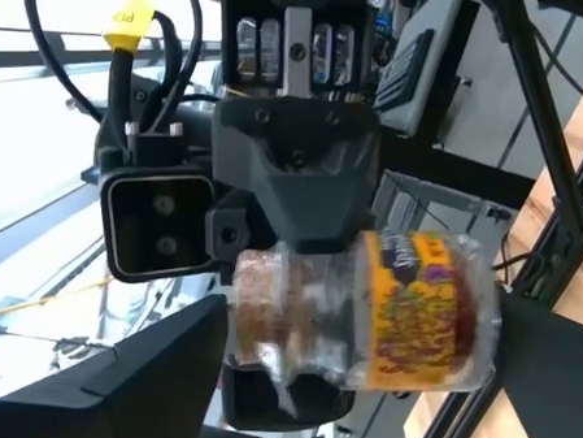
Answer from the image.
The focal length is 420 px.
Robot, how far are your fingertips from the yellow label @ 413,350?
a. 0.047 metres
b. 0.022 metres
b.
